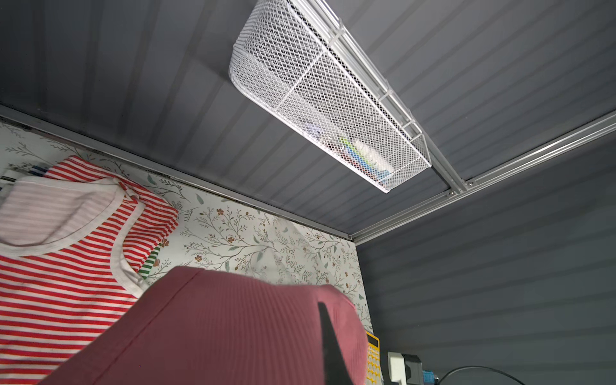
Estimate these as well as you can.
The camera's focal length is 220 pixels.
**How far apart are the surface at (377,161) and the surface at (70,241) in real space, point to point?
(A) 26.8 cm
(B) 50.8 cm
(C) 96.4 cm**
B

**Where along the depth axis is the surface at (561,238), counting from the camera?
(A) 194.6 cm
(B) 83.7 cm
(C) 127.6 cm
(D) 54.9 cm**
D

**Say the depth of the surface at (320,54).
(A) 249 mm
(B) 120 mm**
A

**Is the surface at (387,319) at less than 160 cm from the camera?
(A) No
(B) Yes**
B

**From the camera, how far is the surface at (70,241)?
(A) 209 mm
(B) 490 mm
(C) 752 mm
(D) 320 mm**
D

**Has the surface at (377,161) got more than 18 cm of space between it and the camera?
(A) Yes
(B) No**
A

